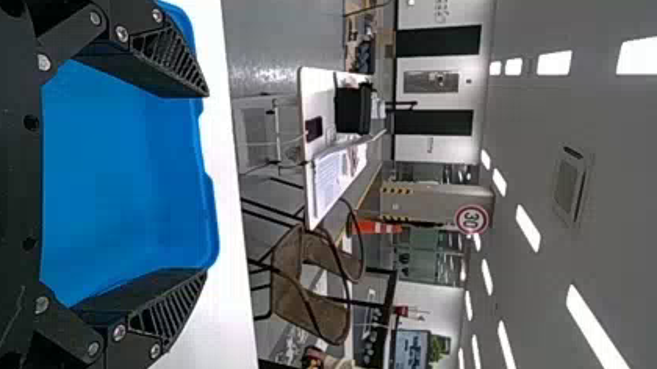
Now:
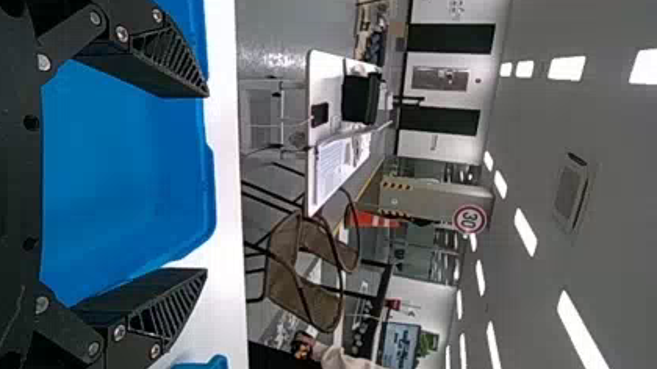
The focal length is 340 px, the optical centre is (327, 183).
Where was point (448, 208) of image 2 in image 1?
[449, 210]
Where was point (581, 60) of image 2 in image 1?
[567, 54]
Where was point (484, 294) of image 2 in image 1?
[492, 294]
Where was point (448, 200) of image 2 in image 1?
[448, 202]
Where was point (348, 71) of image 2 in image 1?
[339, 83]
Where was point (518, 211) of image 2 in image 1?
[519, 208]
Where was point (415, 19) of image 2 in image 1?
[402, 25]
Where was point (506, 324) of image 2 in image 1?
[516, 323]
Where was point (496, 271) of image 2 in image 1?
[502, 270]
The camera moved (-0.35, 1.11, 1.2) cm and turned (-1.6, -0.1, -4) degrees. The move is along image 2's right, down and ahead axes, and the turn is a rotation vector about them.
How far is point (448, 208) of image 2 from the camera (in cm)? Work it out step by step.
Match in image 1: (449, 210)
Lens distortion: small
With the camera's turn undone = (449, 210) rotated by (1.6, 0.1, 4) degrees = (448, 209)
Shift in y = 209 - 208 = 1 px, too small to triangulate
Estimated depth: about 803.4 cm
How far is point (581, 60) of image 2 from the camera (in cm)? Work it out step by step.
Match in image 1: (567, 54)
Lens distortion: small
With the camera's turn undone = (567, 54) rotated by (1.6, 0.1, 4) degrees = (579, 60)
Shift in x = 579 - 581 = -2 px, too small to triangulate
Estimated depth: about 403.6 cm
